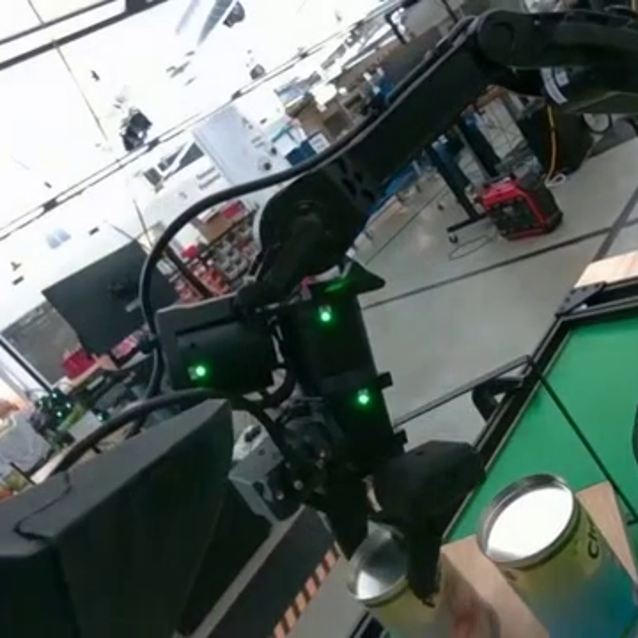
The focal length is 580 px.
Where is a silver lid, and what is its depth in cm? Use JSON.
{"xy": [527, 520], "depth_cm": 35.0}
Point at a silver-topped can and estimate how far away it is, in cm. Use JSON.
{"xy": [376, 594], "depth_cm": 37.7}
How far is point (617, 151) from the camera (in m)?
4.197
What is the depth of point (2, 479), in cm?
268.4
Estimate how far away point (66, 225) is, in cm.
420.9
